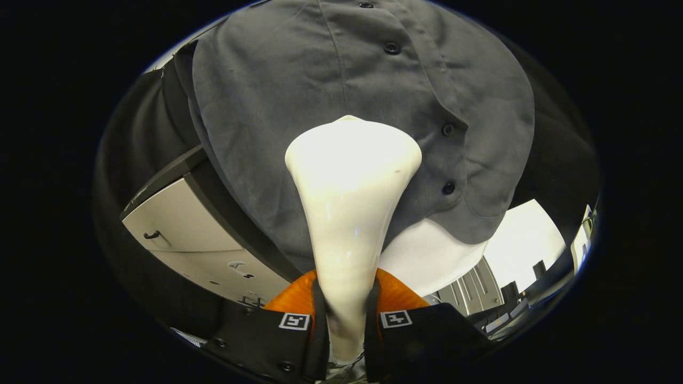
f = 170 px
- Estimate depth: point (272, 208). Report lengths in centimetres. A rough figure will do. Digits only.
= 16
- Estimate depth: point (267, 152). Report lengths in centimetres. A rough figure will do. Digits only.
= 14
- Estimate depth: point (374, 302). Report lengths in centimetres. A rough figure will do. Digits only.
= 8
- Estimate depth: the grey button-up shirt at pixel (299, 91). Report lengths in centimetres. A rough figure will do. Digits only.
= 12
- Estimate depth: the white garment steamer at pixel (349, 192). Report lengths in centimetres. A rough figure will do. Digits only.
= 10
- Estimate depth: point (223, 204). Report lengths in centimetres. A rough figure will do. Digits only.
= 18
